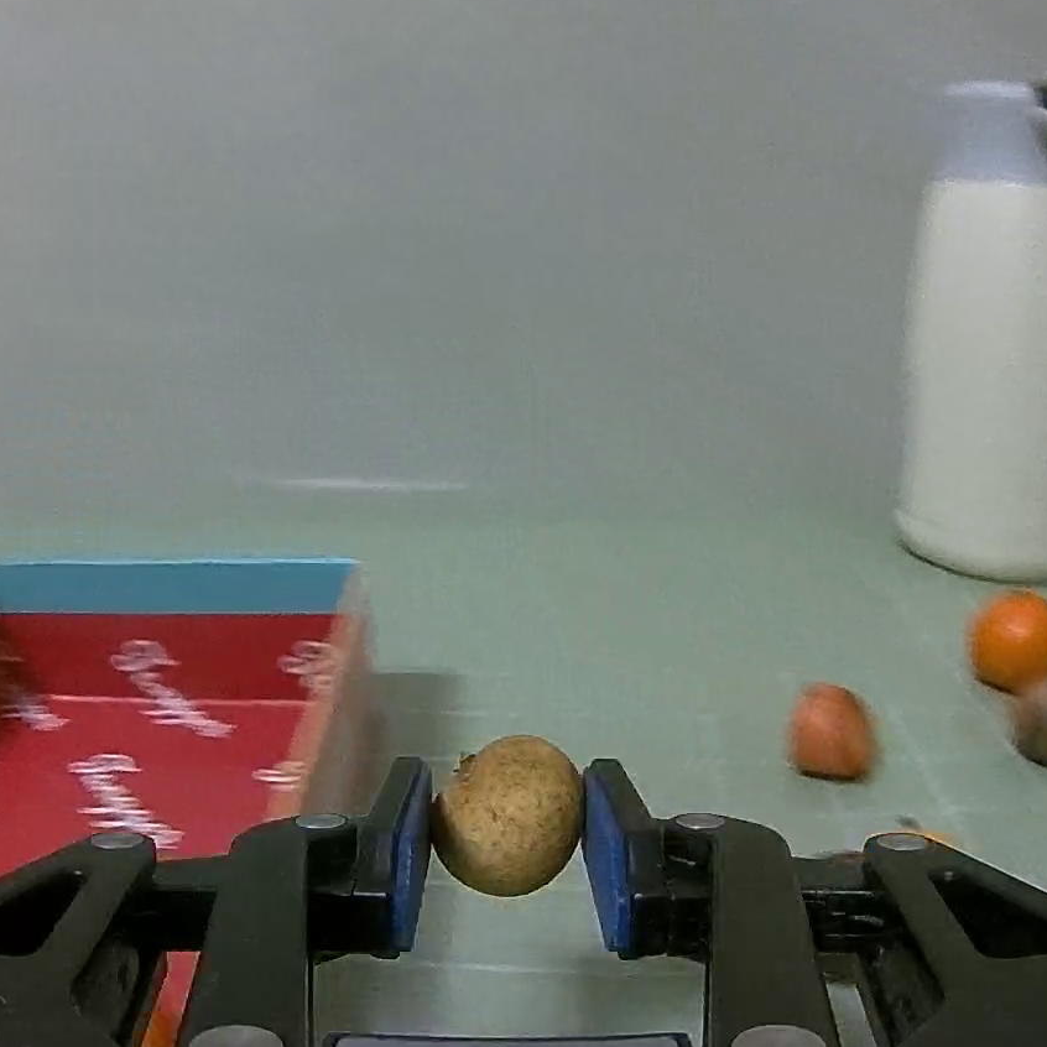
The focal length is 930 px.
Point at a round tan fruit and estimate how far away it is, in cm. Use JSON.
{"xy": [506, 813], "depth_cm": 12.9}
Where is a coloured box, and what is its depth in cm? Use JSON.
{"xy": [163, 597], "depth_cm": 33.0}
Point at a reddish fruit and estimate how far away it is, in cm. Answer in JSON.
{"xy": [832, 729], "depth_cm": 27.6}
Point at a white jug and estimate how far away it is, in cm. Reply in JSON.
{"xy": [1011, 337], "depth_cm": 40.1}
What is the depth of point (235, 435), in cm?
60.9
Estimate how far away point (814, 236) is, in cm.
52.6
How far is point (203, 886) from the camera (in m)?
0.090
